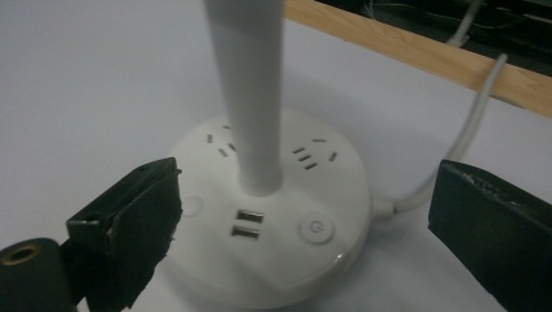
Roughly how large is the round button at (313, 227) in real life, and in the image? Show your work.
Actual size ~ 1.6 cm
Edge pixels: (300, 227), (333, 227)
Apparent size = 333 - 300 = 33 px
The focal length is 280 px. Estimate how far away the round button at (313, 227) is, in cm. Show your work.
Distance = focal length * actual size / apparent size = 280 * 1.6 / 33 = 13.6 cm
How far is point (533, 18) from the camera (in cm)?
143.0
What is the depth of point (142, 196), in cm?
6.9
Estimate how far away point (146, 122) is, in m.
0.220
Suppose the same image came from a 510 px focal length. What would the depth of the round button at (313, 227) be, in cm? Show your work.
Distance = focal length * actual size / apparent size = 510 * 1.6 / 33 = 24.7 cm
